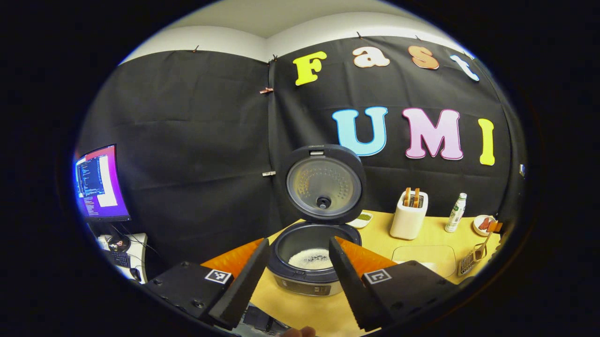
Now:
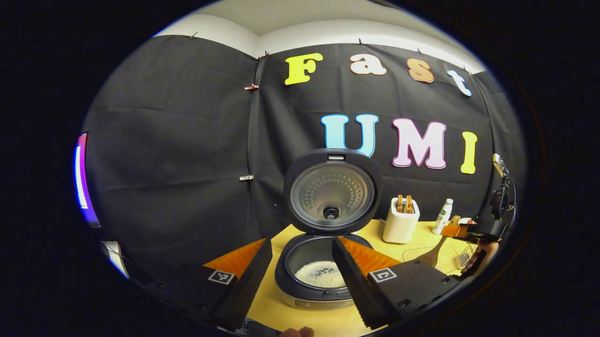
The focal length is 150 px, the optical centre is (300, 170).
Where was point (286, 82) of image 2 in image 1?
[296, 83]
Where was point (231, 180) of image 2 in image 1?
[255, 176]
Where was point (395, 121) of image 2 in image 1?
[405, 112]
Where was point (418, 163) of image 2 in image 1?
[433, 154]
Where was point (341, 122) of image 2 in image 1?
[352, 116]
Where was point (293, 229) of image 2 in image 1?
hidden
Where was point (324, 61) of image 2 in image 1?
[328, 59]
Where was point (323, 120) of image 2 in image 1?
[334, 115]
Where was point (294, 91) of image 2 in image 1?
[305, 90]
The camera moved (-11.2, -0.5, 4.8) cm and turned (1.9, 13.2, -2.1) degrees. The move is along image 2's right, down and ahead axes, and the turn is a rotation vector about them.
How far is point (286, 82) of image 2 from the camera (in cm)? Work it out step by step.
In image 1: (296, 83)
Lens distortion: too large to triangulate
Estimated depth ~ 87.9 cm
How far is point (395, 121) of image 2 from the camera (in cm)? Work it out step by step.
In image 1: (405, 112)
Lens distortion: too large to triangulate
Estimated depth ~ 66.6 cm
